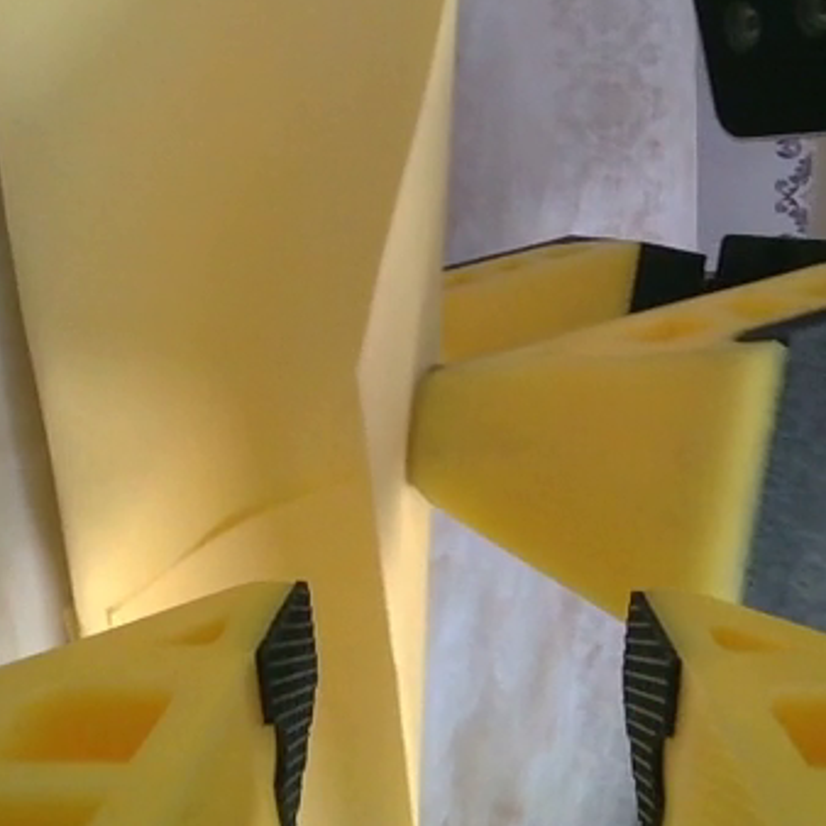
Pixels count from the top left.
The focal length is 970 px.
Q1. sideways + vertical offset from gripper axis to the paper plane at pixel column 186, row 54
(A) left 3.6 cm, then up 4.4 cm (B) left 3.6 cm, then down 4.4 cm (C) right 3.6 cm, then down 4.4 cm (D) right 3.6 cm, then up 4.4 cm
A1. (A) left 3.6 cm, then up 4.4 cm

Q2. How far forward, along the gripper's axis, is the paper plane at pixel column 186, row 54 from the tips of the jaws?
(A) 5.2 cm (B) 3.0 cm
A2. (A) 5.2 cm

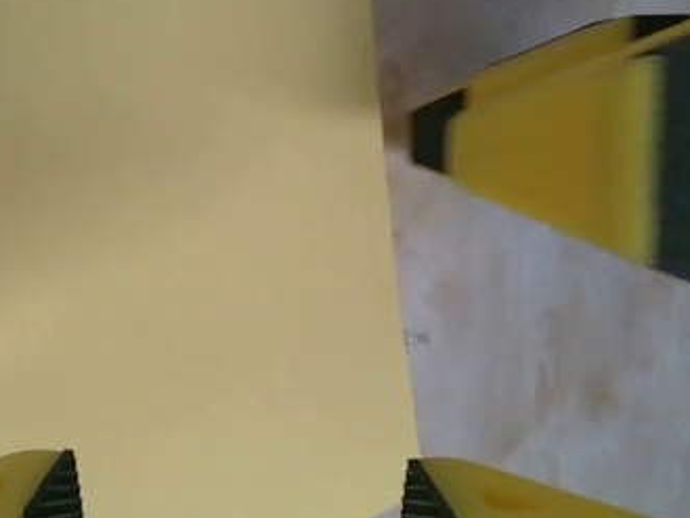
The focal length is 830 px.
Q3. sideways + vertical offset from gripper axis to the paper at pixel column 145, row 103
(A) right 2.0 cm, then up 1.4 cm (B) left 2.0 cm, then up 1.4 cm
A3. (B) left 2.0 cm, then up 1.4 cm

Q4. How far forward, along the gripper's axis, is the paper at pixel column 145, row 103 from the tips of the jaws?
(A) 9.2 cm (B) 13.4 cm
A4. (A) 9.2 cm

